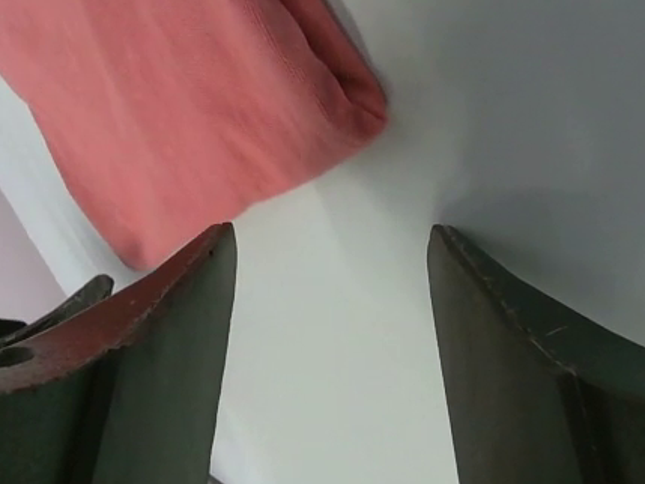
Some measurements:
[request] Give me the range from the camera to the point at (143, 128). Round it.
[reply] 10 in
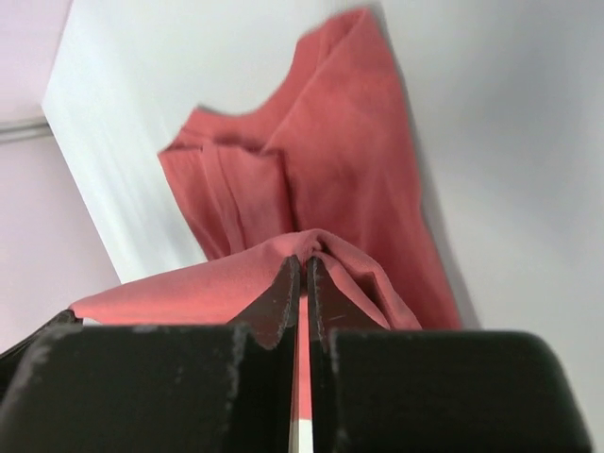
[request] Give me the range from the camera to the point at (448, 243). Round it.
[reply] 9 in
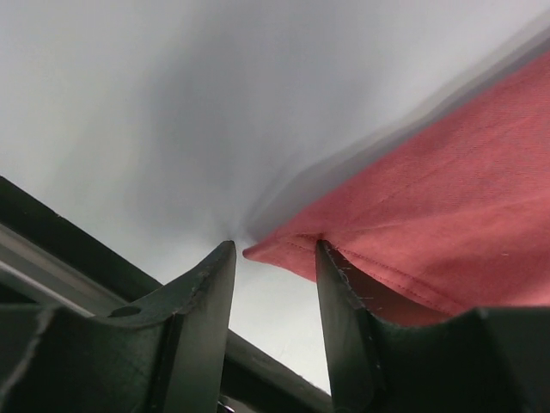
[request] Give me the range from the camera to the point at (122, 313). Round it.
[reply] 3 in
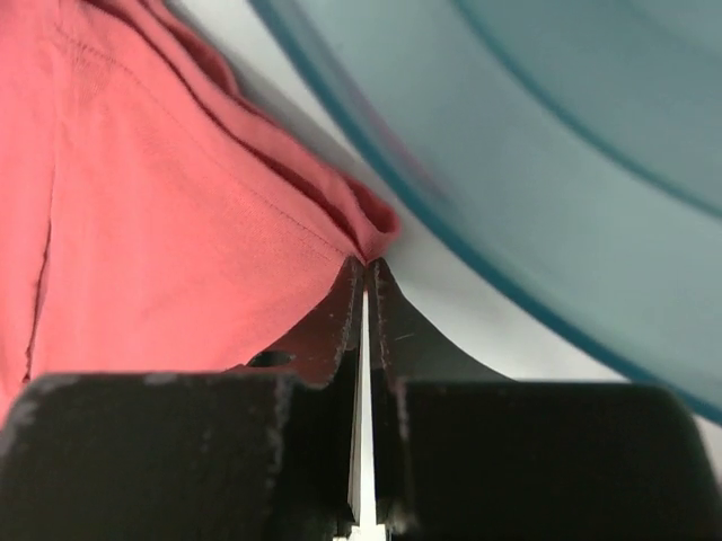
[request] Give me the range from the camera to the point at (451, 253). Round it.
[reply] 5 in
